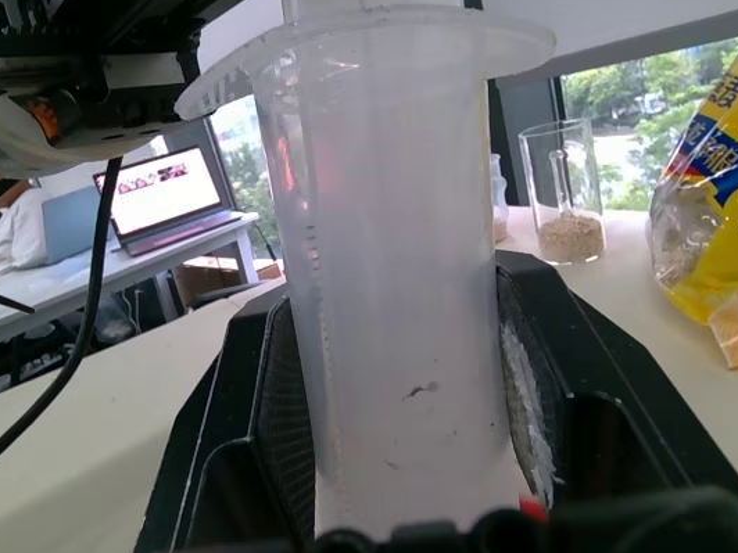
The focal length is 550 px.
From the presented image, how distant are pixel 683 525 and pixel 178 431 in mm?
55

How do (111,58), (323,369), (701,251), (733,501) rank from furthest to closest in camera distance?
1. (701,251)
2. (111,58)
3. (323,369)
4. (733,501)

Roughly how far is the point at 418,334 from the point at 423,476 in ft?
0.077

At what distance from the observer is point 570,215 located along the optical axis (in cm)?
42.8

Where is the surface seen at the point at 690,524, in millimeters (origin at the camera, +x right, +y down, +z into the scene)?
(32, 25, 56)

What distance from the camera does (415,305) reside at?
0.251 feet

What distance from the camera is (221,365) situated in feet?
0.242

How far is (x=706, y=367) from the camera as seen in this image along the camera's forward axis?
0.919 feet

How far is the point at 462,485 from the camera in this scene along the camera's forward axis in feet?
0.279

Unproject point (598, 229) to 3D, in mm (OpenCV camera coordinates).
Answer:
(177, -37, 432)

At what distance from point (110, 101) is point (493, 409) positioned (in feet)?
0.345

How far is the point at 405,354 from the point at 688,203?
26.0cm

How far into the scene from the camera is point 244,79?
0.075 metres

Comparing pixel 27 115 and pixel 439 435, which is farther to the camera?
pixel 27 115

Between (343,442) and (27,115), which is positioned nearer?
(343,442)

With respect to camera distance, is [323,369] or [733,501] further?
[323,369]

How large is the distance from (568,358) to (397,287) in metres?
0.024

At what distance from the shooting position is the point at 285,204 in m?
0.078

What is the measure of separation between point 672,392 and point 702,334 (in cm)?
28.6

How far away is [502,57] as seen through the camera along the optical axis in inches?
3.18

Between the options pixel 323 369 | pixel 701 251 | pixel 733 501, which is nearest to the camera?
pixel 733 501

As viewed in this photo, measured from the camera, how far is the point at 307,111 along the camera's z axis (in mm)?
72

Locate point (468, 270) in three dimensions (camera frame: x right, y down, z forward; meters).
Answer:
(0.014, -0.001, 0.078)
